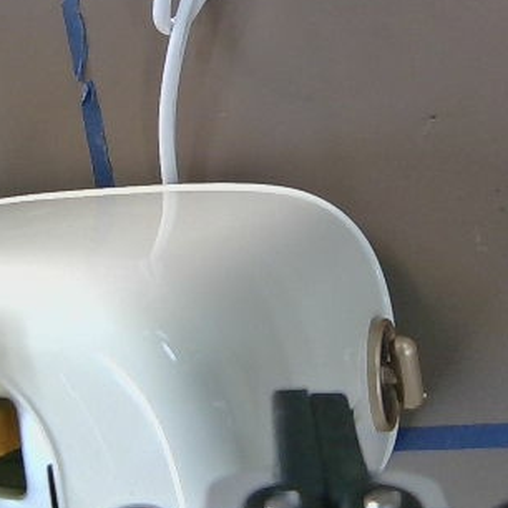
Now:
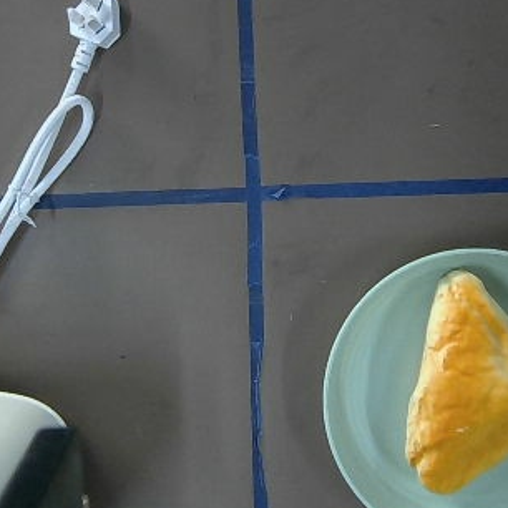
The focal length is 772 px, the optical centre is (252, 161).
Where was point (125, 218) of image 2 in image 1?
out of view
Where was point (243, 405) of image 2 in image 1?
out of view
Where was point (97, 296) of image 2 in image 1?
[374, 19]
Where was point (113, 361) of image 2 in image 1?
[418, 125]
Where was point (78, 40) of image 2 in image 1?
out of view
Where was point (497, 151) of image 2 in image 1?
out of view
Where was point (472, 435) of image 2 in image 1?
out of view
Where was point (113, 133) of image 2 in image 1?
out of view
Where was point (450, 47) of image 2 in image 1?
out of view
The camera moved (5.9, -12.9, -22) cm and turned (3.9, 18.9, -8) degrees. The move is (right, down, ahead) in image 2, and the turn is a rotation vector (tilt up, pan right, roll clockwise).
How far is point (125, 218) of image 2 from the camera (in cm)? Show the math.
Same point in image 1: out of view, so can't triangulate
Estimated depth: about 53.2 cm
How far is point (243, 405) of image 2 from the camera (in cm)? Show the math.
Same point in image 1: out of view, so can't triangulate
Estimated depth: about 53.0 cm
